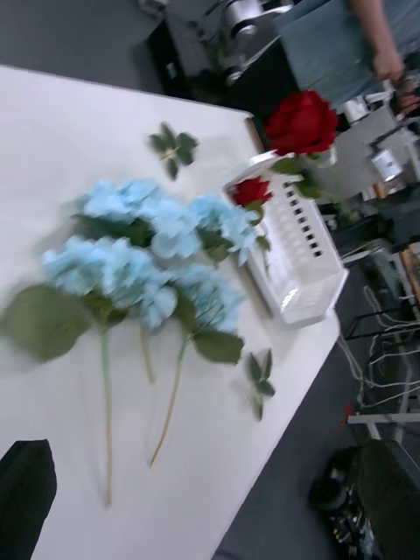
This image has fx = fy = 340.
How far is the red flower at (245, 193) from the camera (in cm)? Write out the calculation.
Actual span ≈ 7.9 cm
Endpoints: (232, 196), (267, 189)
Apparent span = sqrt((267 - 232)^2 + (196 - 189)^2) = 36 px
Depth = focal length * actual span / apparent span = 340 * 7.9 / 36 = 74.6 cm
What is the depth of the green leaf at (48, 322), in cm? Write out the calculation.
Actual span ≈ 9.0 cm
Endpoints: (16, 295), (74, 344)
Apparent span = sqrt((74 - 16)^2 + (344 - 295)^2) = 76 px
Depth = focal length * actual span / apparent span = 340 * 9.0 / 76 = 40.3 cm
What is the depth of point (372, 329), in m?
3.465
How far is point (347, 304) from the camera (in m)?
3.233
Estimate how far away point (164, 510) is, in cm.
44.3
